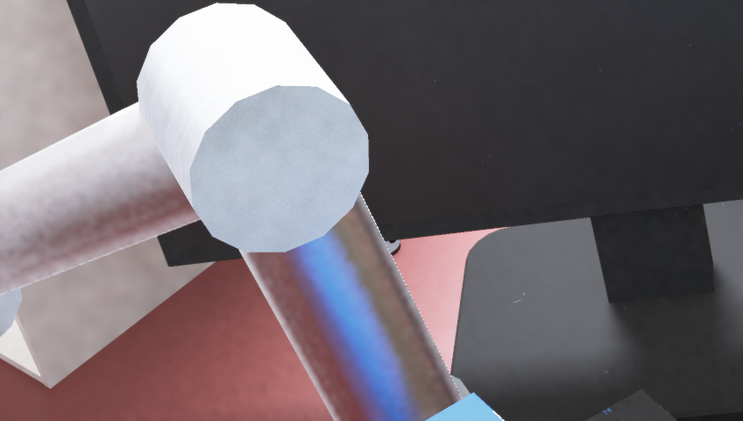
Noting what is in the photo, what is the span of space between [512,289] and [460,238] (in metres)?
0.076

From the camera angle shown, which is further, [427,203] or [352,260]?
[427,203]

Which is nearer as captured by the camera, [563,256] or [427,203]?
[427,203]

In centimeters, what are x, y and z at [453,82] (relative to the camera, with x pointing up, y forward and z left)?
(6.2, 93.0, -4.0)

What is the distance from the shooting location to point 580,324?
1.005 meters

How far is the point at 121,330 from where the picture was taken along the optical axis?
43.78 inches

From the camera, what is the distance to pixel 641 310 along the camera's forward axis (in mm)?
1002

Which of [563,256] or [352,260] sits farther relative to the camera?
[563,256]

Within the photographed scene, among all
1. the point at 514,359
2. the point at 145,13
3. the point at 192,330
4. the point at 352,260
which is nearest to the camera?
the point at 352,260

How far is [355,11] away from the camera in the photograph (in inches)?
35.93

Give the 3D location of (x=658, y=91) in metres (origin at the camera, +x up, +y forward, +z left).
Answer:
(0.057, 0.918, -0.137)

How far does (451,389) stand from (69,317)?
1.260 ft

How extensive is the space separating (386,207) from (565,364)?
122mm

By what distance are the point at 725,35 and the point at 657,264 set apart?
0.148 metres

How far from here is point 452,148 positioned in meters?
0.953

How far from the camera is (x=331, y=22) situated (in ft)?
3.011

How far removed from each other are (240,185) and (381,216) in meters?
0.339

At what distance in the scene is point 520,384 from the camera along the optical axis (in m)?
0.979

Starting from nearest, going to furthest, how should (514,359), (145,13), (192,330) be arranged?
(145,13) < (514,359) < (192,330)

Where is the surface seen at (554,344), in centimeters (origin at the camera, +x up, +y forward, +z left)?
(-6.9, 99.8, -9.5)

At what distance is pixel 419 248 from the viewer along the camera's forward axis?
1110 millimetres

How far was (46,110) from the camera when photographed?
3.384 ft

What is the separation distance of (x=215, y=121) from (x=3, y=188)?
185 mm
